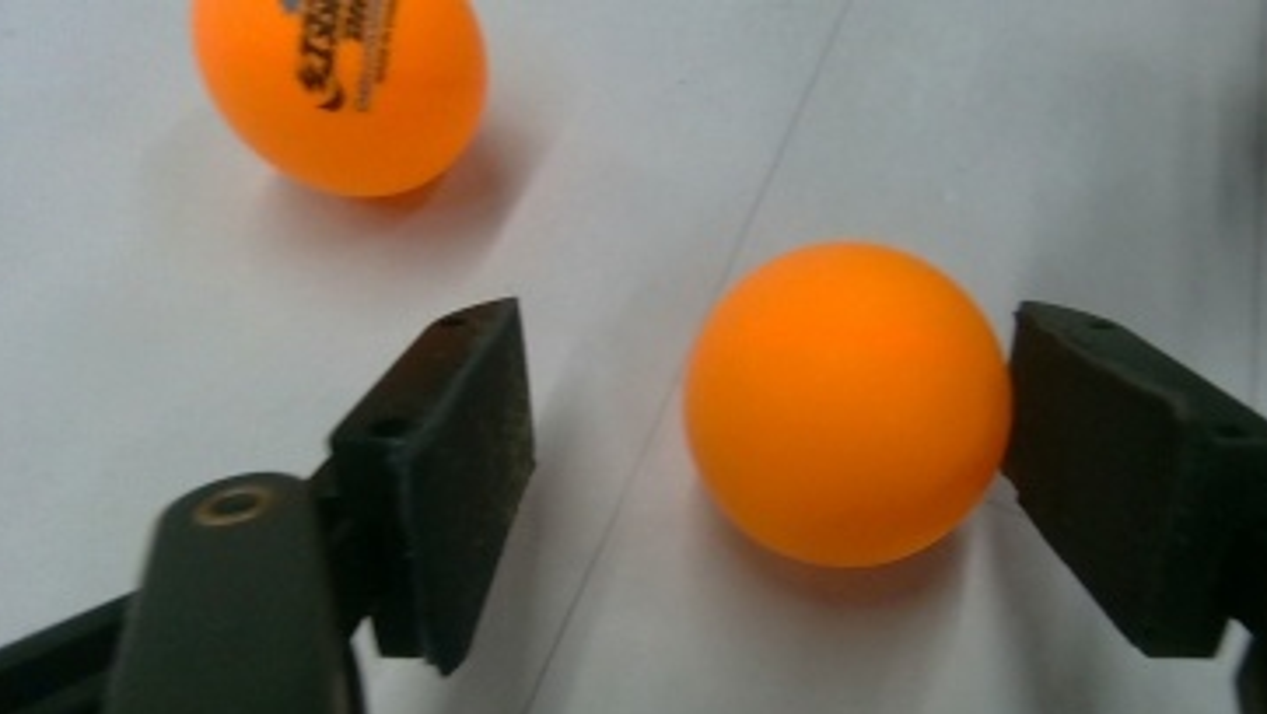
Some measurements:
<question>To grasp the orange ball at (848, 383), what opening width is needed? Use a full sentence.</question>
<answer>For the orange ball at (848, 383), the width is 36 mm.</answer>
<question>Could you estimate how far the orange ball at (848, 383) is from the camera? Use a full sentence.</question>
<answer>The photo places the orange ball at (848, 383) at a depth of 79 mm.</answer>
